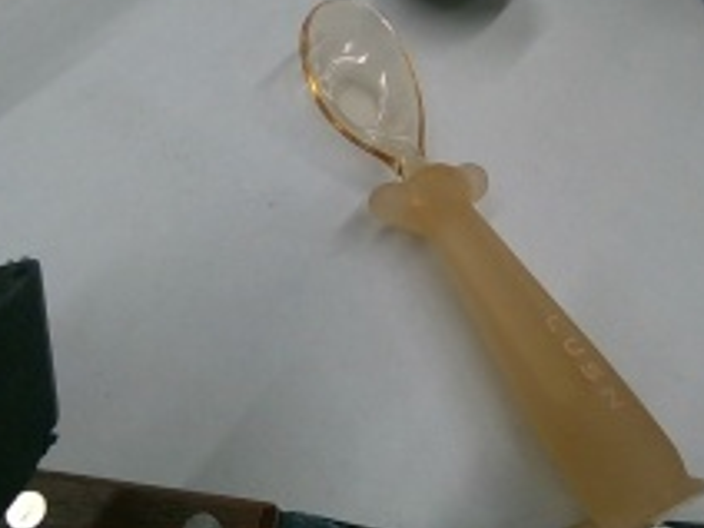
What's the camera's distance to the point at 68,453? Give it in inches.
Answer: Roughly 4.8 in
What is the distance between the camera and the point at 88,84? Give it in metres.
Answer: Roughly 0.171 m
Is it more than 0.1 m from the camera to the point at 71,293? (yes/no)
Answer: Yes
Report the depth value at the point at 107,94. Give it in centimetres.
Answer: Roughly 17.0 cm
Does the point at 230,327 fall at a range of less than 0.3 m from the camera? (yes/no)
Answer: Yes
